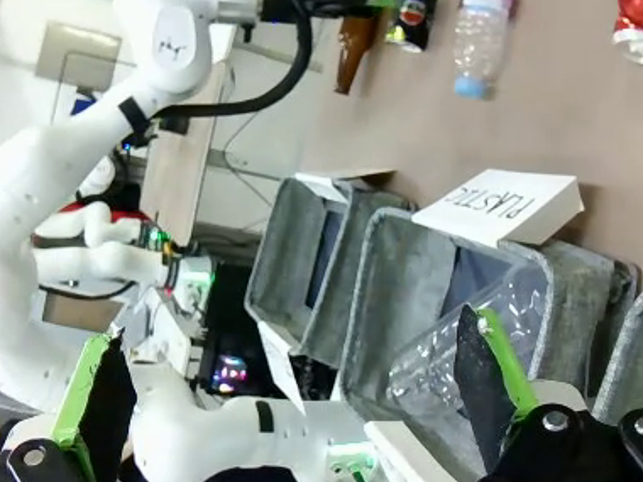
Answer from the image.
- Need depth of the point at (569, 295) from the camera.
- 407 mm
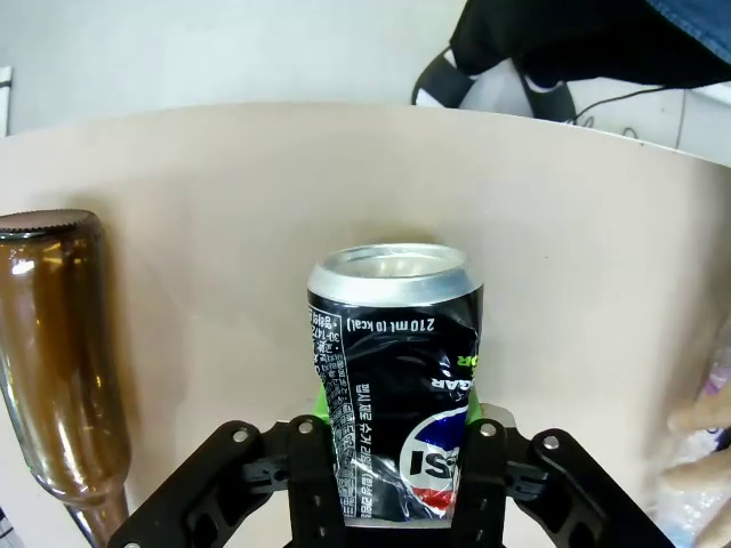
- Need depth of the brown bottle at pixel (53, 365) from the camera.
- 115 mm
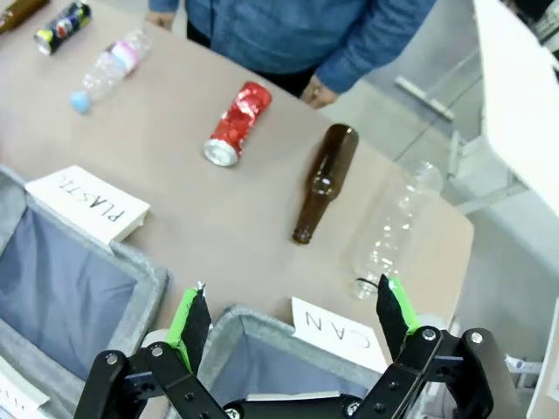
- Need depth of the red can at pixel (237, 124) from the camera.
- 381 mm
